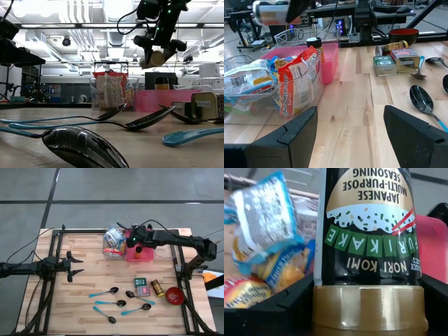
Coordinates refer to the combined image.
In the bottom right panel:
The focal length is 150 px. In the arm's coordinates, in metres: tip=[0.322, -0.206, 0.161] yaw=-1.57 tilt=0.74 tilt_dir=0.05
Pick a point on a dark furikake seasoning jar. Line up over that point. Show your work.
Dark furikake seasoning jar: at (369, 228)
Spot straight below the gripper: (366, 278)
Offset right in the image: about 0.000 m
Offset up in the image: about 0.014 m
Image right, in the arm's axes = (cos(yaw), sin(yaw)) = (cos(-1.57), sin(-1.57)) = (0.001, -1.000)
Image up, in the arm's axes = (-sin(yaw), cos(yaw)) = (1.000, 0.001)
Move = offset right * image right + offset up * image up = 0.000 * (0.001, -1.000) + 0.014 * (1.000, 0.001) = (0.014, 0.000) m
New position = tip + move = (0.322, -0.206) + (0.014, 0.000) = (0.336, -0.206) m
Length of the move = sqrt(0.014^2 + 0.000^2) = 0.014 m
Already lined up (within 0.02 m)? 0.014 < 0.02, so yes
